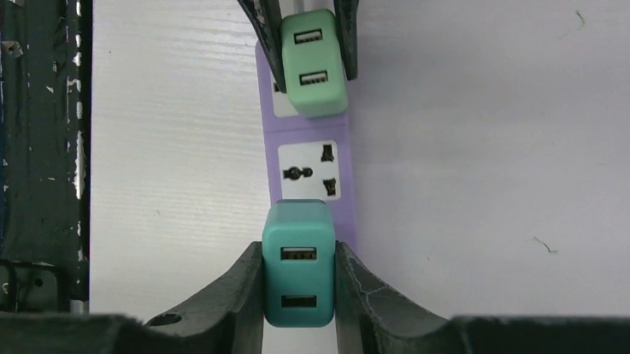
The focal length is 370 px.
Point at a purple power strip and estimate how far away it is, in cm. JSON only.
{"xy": [288, 130], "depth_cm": 20.6}
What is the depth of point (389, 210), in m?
0.24
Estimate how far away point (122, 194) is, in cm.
25.8
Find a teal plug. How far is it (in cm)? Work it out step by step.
Location: (311, 46)
Opposite edges: (284, 68), (341, 60)
Span in pixels = sqrt((341 - 284)^2 + (68 - 60)^2) = 58 px
True span: about 2.5 cm
Depth = focal length * true span / span in pixels = 370 * 2.5 / 58 = 15.9 cm
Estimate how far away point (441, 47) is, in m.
0.22
